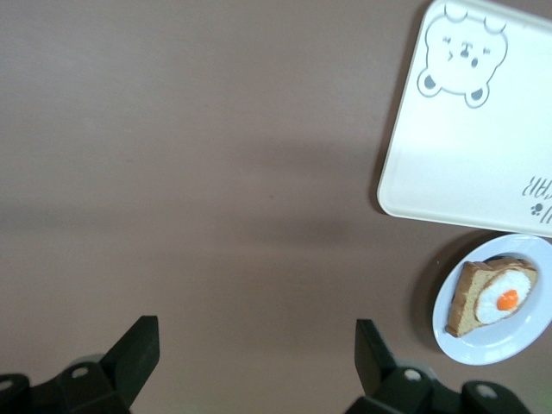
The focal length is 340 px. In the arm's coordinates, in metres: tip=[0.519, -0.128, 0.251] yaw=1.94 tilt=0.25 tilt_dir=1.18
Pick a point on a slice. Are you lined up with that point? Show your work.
Slice: at (493, 288)
Going straight down, the gripper lands at: (231, 208)
Error right in the image ≈ 0.353 m
Error up in the image ≈ -0.126 m
Image right, in the arm's axes = (cos(yaw), sin(yaw)) = (cos(1.94), sin(1.94)) = (-0.361, 0.933)
Image up, in the arm's axes = (-sin(yaw), cos(yaw)) = (-0.933, -0.361)
Move = error right × image right + error up × image up = 0.353 × (-0.361, 0.933) + (-0.126) × (-0.933, -0.361) = (-0.010, 0.375) m
Target = tip + move = (0.519, -0.128) + (-0.010, 0.375) = (0.509, 0.247) m
Length of the move = √((-0.010)² + 0.375²) = 0.375 m
Lined up (within 0.02 m)? 0.375 ≥ 0.02, so no
